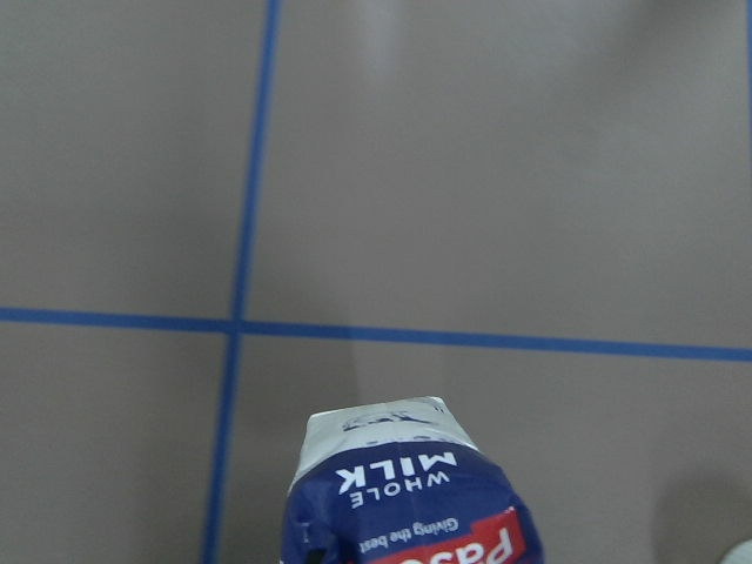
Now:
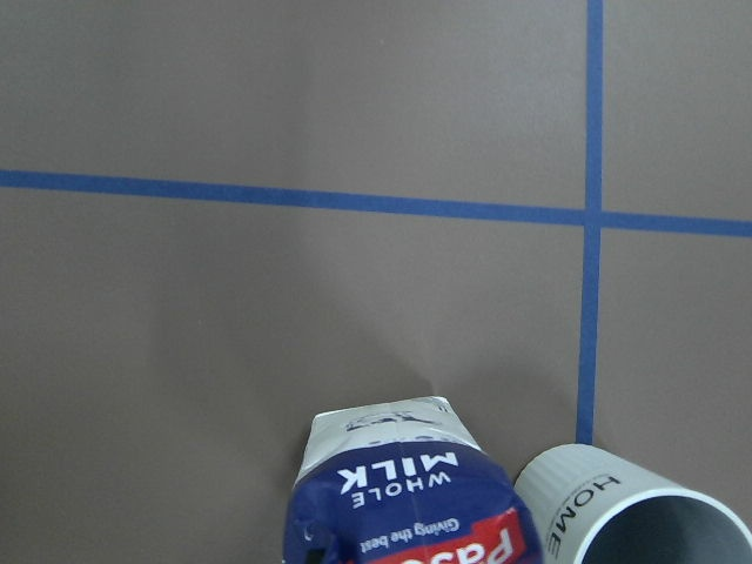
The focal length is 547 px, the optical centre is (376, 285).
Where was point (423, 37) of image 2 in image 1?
[624, 212]
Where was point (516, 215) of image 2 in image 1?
[701, 352]
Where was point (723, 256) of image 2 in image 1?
out of view
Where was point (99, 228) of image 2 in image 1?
[384, 367]
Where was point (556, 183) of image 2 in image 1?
[730, 326]
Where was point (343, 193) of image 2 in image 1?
[569, 336]
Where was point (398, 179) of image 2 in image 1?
[611, 324]
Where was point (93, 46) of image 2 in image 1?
[374, 223]
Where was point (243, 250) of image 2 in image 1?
[495, 383]
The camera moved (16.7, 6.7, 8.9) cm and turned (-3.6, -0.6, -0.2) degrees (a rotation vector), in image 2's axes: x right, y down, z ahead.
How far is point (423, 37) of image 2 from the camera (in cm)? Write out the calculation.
Same point in image 1: (624, 212)
Lens distortion: small
Corrected for the turn = (624, 212) rotated by (3.6, 0.6, 0.2) degrees = (634, 177)
Disparity in x = 634 − 423 = 211 px
Pixels from centre = 634 − 376 = 258 px
Depth = (focal length × move right − pixels from centre × move ahead) ÷ disparity = (547 × 16.7 − 258 × 8.9) ÷ 211 = (9134.9 − 2296.2) ÷ 211 = 6838.7 ÷ 211 = 32.4 cm
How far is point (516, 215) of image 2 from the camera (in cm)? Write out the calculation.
Same point in image 1: (701, 352)
Lens distortion: small
Corrected for the turn = (701, 352) rotated by (3.6, 0.6, 0.2) degrees = (707, 319)
Disparity in x = 707 − 516 = 191 px
Pixels from centre = 707 − 376 = 331 px
Depth = (focal length × move right − pixels from centre × move ahead) ÷ disparity = (547 × 16.7 − 331 × 8.9) ÷ 191 = (9134.9 − 2945.9) ÷ 191 = 6189 ÷ 191 = 32.4 cm
